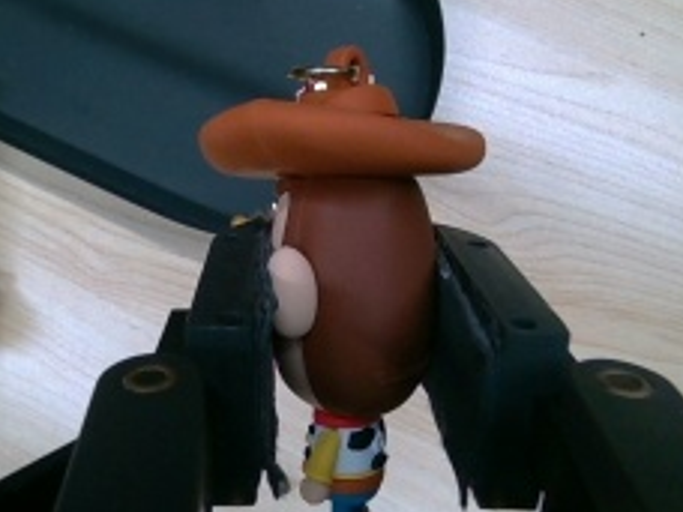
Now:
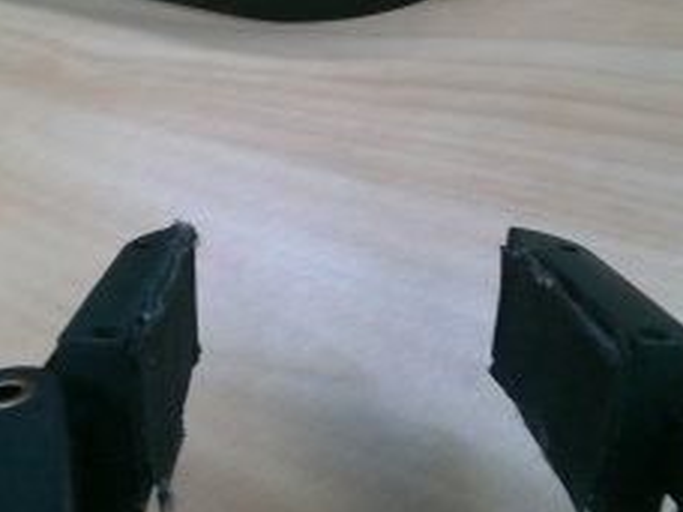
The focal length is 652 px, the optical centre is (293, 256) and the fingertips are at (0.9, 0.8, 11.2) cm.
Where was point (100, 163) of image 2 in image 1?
[120, 345]
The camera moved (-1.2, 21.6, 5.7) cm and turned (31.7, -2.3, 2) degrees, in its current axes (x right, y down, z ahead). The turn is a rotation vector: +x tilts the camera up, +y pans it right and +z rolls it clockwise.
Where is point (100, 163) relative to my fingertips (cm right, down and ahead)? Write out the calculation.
In image 1: (120, 345)
Lens distortion: small
With the camera's turn undone = (120, 345) rotated by (-31.7, 2.3, -2) degrees = (115, 797)
Disparity in y = 797 - 163 = 634 px
Pixels from centre = 797 - 256 = 541 px
Depth = (focal length · move down - pixels from centre · move ahead) / disparity = (652 · 21.6 - 541 · 5.7) / 634 = (14083.2 - 3083.7) / 634 = 10999.5 / 634 = 17.3 cm
Right of the camera = (x - centre x) · depth / focal length = (100 - 293) · 17.3 / 652 = -5.1 cm
Down from the camera = (y - centre y) · depth / focal length = (163 - 256) · 17.3 / 652 = -2.5 cm
Offset = (right, down, depth) - fingertips = (-5.1, -2.5, 17.3) - (0.9, 0.8, 11.2) = (-6.0, -3.3, 6.1) cm
Would closing now pinch that exact spot? no
